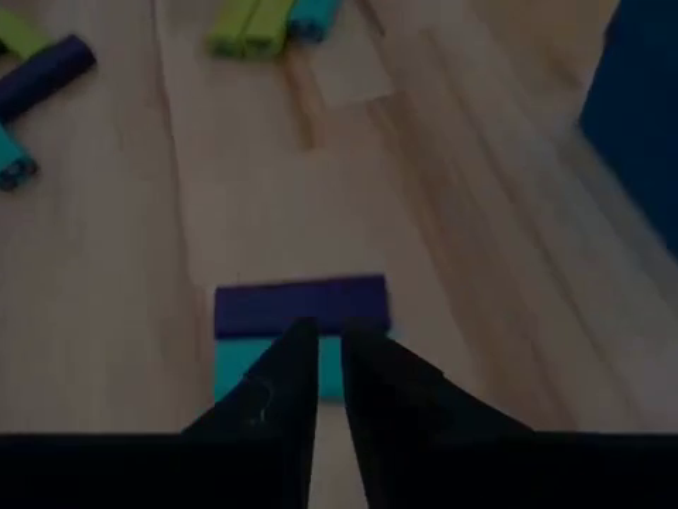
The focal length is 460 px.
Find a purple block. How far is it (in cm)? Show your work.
Location: (256, 310)
Endpoints: (215, 316), (387, 302)
Span in pixels = sqrt((387 - 215)^2 + (316 - 302)^2) = 173 px
Real span: about 7.4 cm
Depth = focal length * real span / span in pixels = 460 * 7.4 / 173 = 19.7 cm
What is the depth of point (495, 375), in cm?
18.8
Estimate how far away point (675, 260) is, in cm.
20.1
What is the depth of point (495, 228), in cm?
22.0
